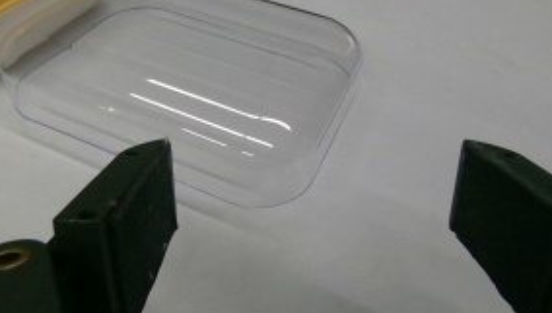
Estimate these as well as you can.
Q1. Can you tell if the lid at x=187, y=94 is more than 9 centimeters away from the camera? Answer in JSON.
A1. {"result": true}

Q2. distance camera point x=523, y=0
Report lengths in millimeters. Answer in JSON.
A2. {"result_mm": 263}

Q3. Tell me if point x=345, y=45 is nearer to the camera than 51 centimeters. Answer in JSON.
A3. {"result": true}

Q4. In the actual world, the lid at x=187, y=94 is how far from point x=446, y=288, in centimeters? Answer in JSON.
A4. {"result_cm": 12.3}

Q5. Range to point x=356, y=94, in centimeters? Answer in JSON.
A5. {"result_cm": 18.9}

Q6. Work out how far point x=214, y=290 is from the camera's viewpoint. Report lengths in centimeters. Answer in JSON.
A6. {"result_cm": 12.4}

